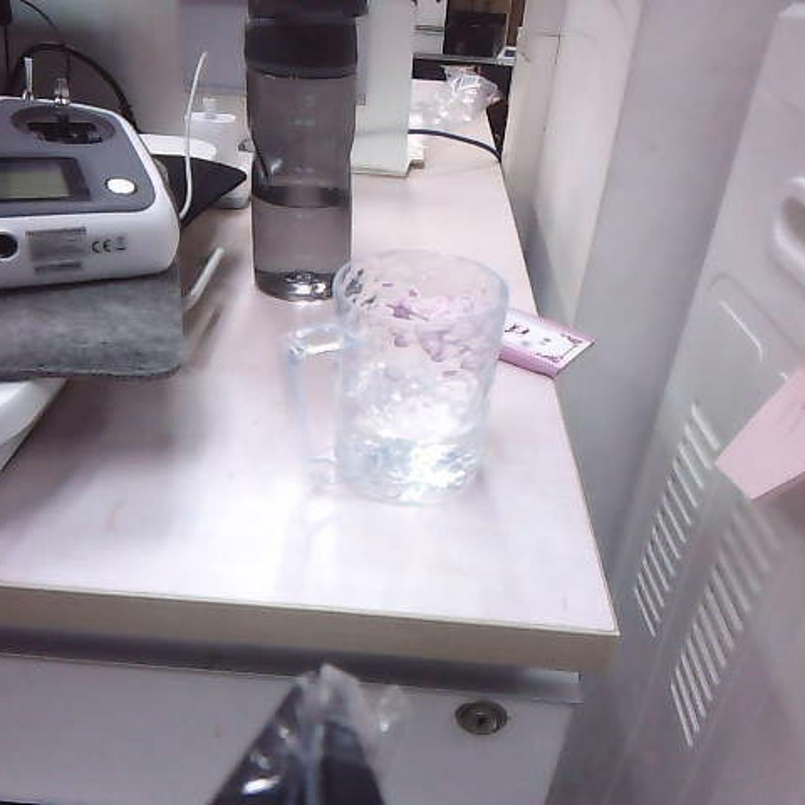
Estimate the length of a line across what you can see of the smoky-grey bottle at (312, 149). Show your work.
True size ≈ 6.3 cm
Endpoints: (254, 145), (351, 152)
Apparent size = sqrt((351 - 254)^2 + (152 - 145)^2) = 97 px
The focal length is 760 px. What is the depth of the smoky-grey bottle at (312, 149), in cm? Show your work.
Depth = focal length * true size / apparent size = 760 * 6.3 / 97 = 49.4 cm
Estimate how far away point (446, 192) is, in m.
0.780
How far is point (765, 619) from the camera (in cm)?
39.8
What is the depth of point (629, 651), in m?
0.596
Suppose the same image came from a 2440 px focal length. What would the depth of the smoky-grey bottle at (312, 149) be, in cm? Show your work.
Depth = focal length * true size / apparent size = 2440 * 6.3 / 97 = 158.5 cm
